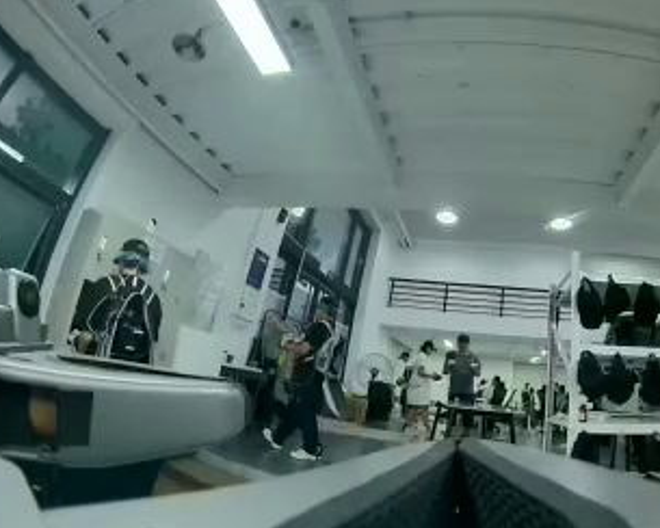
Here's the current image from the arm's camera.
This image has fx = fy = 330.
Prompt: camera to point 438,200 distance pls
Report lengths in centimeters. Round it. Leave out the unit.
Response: 266

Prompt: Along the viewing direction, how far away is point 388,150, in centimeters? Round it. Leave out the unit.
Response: 246

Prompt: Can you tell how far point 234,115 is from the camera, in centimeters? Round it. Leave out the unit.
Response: 274

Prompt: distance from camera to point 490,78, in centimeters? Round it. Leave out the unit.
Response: 165

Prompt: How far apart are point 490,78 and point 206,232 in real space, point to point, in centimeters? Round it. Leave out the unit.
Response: 308

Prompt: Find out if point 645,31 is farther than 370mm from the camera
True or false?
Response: True

